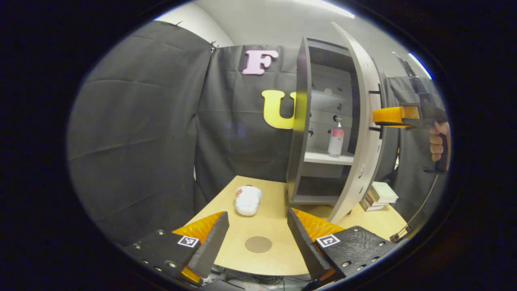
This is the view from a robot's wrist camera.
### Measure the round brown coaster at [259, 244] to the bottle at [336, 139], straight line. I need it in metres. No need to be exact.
About 0.61 metres, straight-line.

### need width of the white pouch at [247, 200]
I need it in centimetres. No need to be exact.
roughly 12 centimetres

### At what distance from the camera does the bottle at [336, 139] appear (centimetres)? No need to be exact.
The camera is 50 centimetres from the bottle at [336, 139].

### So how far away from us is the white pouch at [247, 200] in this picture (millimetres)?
Approximately 563 millimetres.

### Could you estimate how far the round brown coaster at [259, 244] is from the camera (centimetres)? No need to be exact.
Close to 38 centimetres.

